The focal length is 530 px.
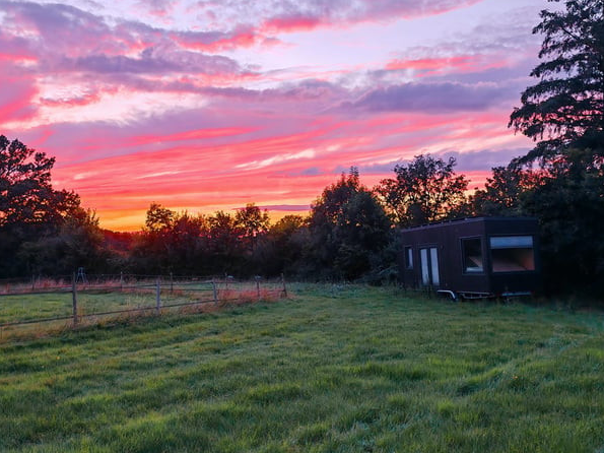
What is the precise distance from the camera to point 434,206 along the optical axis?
132 ft

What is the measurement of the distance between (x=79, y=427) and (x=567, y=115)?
2181 cm

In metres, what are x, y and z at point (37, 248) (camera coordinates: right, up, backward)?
(-20.28, -1.68, -40.00)

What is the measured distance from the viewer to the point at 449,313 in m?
13.9

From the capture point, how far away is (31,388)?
6411mm

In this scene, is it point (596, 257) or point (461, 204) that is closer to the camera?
point (596, 257)

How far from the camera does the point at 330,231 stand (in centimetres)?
3679

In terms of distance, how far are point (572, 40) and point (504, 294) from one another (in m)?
11.9

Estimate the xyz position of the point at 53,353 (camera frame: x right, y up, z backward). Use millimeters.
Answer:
(-4177, -2141, -8804)

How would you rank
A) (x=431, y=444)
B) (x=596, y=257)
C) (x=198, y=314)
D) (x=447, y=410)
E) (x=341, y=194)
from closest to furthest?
(x=431, y=444), (x=447, y=410), (x=198, y=314), (x=596, y=257), (x=341, y=194)

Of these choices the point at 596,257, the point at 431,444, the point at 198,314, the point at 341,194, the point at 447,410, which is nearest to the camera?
the point at 431,444

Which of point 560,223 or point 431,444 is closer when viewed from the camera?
point 431,444

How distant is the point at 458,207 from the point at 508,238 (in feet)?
81.0

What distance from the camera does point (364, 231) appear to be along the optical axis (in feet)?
112

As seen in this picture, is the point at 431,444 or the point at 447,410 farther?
the point at 447,410

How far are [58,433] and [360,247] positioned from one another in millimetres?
29783

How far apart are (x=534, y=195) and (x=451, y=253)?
4.90 m

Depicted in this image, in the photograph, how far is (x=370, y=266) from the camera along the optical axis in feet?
110

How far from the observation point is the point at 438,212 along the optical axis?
39965 mm

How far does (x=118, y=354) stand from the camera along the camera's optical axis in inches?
345

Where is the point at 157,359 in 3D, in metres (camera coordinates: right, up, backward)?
(-2.24, -2.06, -8.23)

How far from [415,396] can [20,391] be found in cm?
461

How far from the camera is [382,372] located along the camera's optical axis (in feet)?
22.5
